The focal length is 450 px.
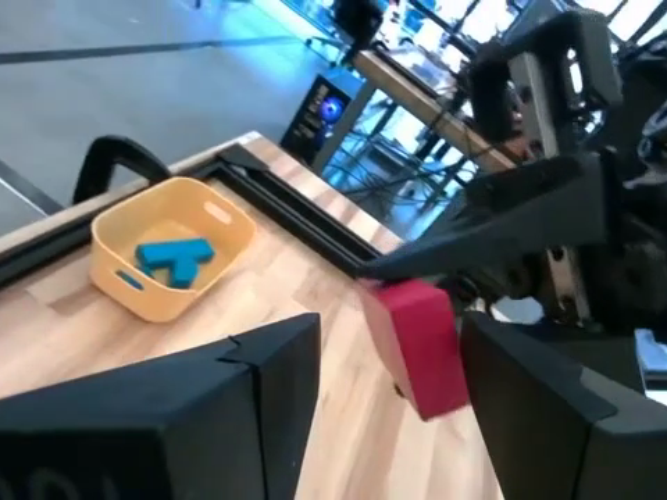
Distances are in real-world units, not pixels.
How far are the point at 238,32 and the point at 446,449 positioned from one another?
154.23 inches

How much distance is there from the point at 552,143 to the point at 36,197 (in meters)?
1.687

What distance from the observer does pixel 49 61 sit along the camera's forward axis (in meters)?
2.068

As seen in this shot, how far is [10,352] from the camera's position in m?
0.328

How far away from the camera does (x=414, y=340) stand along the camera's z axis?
113 millimetres

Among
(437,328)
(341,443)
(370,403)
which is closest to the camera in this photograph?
(437,328)

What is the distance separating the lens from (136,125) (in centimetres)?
206.8

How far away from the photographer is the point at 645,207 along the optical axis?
0.154 meters

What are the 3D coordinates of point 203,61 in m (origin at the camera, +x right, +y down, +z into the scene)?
(-0.843, -1.226, 2.964)

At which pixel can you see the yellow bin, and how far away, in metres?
[145,295], 0.383 metres

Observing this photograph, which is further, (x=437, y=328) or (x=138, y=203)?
(x=138, y=203)

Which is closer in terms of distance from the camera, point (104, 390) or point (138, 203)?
point (104, 390)

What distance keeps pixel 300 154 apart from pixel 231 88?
70.6 cm

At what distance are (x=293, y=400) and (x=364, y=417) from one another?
1.337ft

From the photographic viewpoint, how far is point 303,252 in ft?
1.979

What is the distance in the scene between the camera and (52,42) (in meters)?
2.193

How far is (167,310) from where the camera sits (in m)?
0.396

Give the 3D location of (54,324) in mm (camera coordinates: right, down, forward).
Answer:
(-219, 59, 359)
